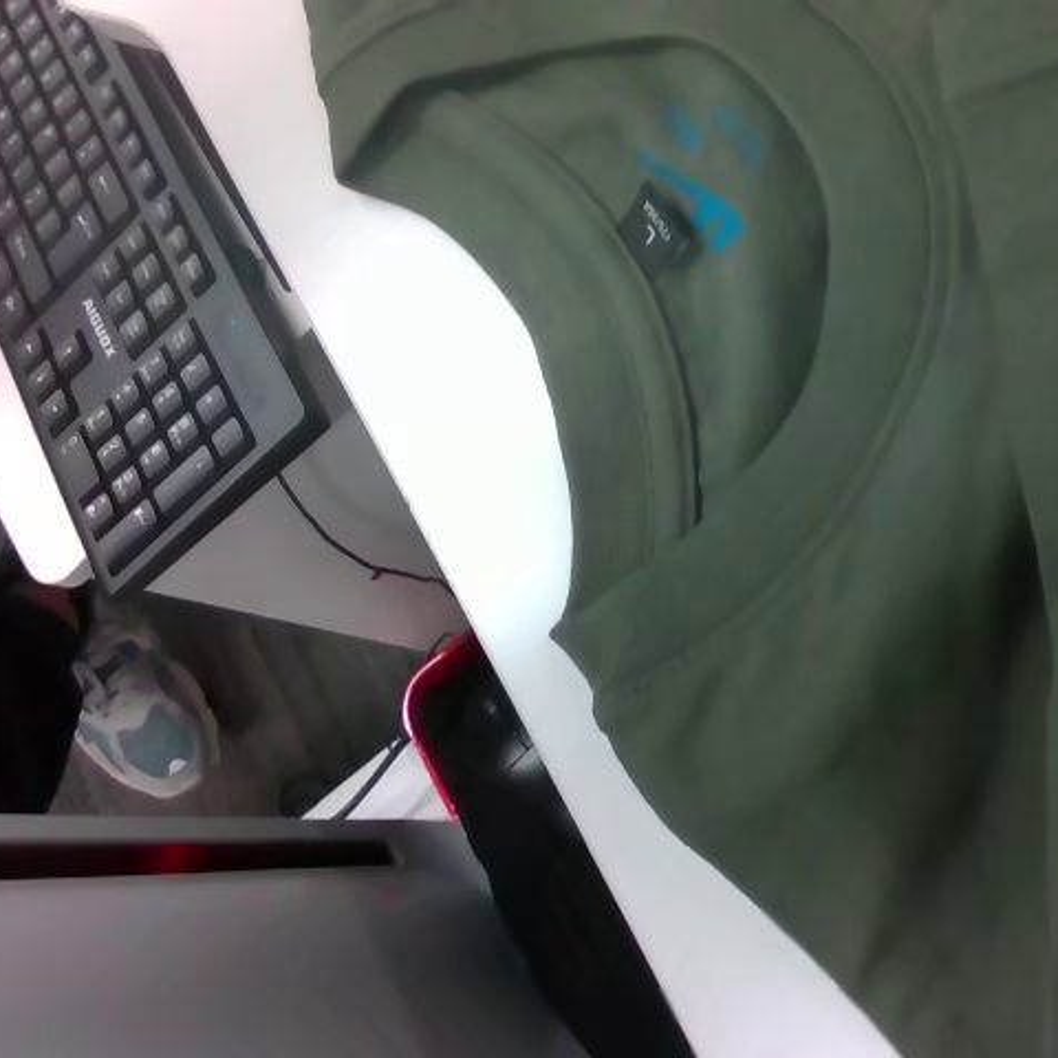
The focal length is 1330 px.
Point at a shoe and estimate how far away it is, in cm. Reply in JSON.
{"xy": [139, 715], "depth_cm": 111.2}
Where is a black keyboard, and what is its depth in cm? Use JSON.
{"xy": [117, 331], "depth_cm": 59.1}
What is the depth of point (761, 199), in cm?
28.0
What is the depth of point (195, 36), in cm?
36.2
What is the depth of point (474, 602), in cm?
29.5
